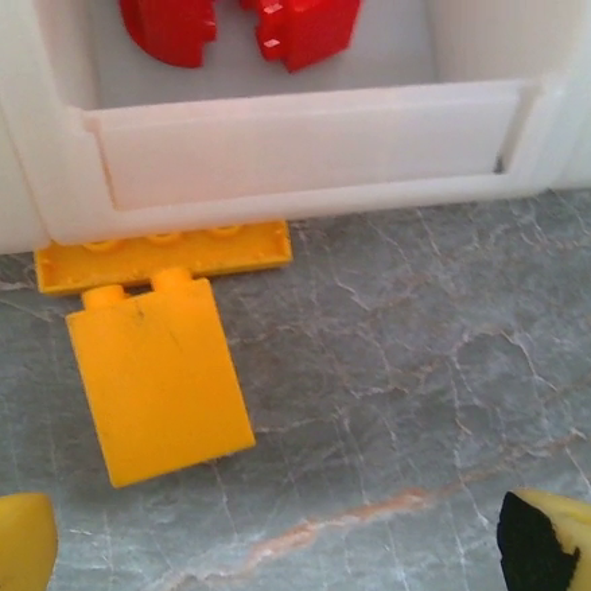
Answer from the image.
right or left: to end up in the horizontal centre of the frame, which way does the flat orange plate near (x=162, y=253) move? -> right
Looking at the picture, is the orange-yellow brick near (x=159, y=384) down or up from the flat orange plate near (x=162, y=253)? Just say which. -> down
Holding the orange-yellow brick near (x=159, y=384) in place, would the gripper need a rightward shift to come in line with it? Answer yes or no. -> no
